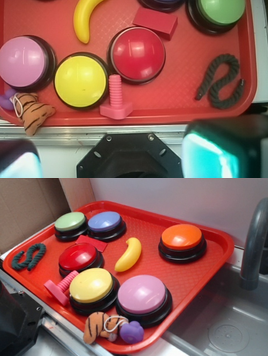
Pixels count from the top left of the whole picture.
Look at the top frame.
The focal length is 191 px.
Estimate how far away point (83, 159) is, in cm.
26.0
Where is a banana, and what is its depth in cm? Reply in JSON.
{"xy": [87, 12], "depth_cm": 27.6}
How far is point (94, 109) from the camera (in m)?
0.284
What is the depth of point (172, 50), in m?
0.294
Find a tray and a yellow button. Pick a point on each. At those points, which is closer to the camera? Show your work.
Tray: pixel (180, 97), depth ≈ 29.2 cm
Yellow button: pixel (80, 81), depth ≈ 25.8 cm
Depths: 25.8 < 29.2
Answer: yellow button
